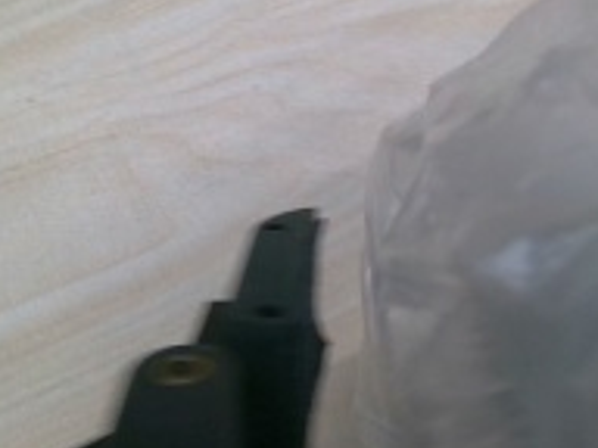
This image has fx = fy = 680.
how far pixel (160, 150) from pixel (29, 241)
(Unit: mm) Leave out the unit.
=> 35
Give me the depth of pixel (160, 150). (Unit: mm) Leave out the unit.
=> 158
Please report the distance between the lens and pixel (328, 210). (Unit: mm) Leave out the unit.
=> 149
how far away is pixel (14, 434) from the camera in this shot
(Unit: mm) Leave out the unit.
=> 144
